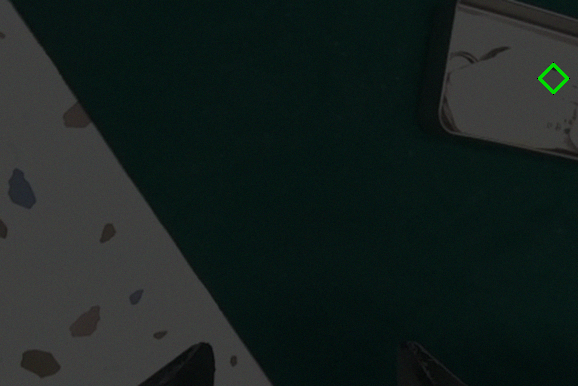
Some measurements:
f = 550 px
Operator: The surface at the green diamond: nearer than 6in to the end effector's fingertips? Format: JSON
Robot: {"estimate": false}
